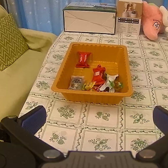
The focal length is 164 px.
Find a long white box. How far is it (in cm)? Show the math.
Position in the image: (90, 23)
Endpoints: (63, 16), (115, 19)
Apparent size = sqrt((115 - 63)^2 + (19 - 16)^2) = 52 px
Physical size ≈ 26.9 cm
Distance from the camera = focal length * physical size / apparent size = 164 * 26.9 / 52 = 84.8 cm
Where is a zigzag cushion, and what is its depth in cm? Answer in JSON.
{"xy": [1, 41], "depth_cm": 110.1}
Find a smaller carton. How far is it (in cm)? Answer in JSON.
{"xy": [129, 17], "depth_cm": 80.6}
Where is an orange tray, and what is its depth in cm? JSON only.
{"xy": [92, 94], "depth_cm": 40.5}
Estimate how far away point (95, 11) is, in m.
0.786
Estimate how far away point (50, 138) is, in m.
0.362
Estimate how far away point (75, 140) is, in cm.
36.4
